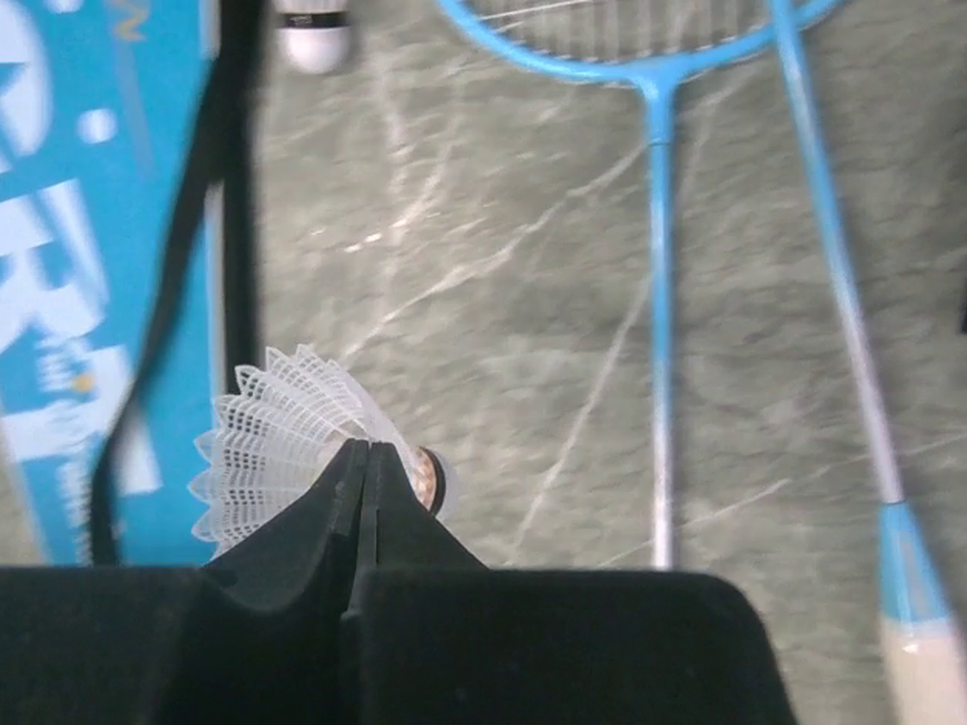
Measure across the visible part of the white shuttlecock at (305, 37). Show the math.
True size ≈ 2.8 cm
Opposite edges: (279, 37), (349, 37)
Size in pixels = 349 - 279 = 70 px
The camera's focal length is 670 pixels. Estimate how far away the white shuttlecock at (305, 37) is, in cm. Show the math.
Depth = focal length · true size / size in pixels = 670 · 2.8 / 70 = 26.8 cm
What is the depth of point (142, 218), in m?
0.334
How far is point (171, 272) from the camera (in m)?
0.330
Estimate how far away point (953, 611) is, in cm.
26.2
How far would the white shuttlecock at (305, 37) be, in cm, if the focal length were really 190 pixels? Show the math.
Depth = focal length · true size / size in pixels = 190 · 2.8 / 70 = 7.6 cm
